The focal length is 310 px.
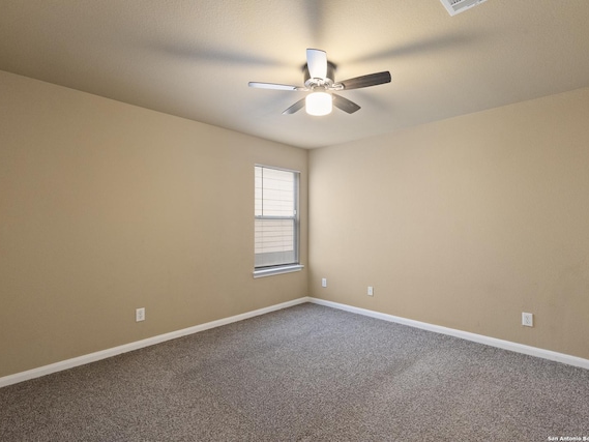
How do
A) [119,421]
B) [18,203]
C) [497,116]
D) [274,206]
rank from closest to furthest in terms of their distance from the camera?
[119,421] → [18,203] → [497,116] → [274,206]

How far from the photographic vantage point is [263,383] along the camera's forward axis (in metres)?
2.42

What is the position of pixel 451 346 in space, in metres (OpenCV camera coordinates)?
(1.60, 1.27, 3.08)

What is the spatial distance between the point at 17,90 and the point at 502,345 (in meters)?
4.86

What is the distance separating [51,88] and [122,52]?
100 cm

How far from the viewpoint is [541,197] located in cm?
280

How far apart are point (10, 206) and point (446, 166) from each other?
4088 mm

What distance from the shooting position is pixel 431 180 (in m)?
3.56

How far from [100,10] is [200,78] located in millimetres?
823

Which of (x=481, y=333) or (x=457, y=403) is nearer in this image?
(x=457, y=403)

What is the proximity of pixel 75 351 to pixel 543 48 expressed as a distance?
14.3 ft

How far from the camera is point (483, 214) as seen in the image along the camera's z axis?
10.4ft

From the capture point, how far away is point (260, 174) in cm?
435

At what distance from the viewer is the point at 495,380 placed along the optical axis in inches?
94.4

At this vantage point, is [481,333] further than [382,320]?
No

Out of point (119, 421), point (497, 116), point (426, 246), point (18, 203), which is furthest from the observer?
point (426, 246)

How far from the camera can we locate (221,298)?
12.6ft

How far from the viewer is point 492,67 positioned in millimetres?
2288

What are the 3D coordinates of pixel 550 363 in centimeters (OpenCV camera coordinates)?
(227, 127, 266)

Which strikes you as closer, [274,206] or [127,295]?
[127,295]

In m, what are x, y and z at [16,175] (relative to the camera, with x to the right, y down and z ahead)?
(-2.20, -0.36, 2.53)

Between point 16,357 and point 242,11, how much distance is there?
3.04 meters

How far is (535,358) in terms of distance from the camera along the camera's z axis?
277 cm
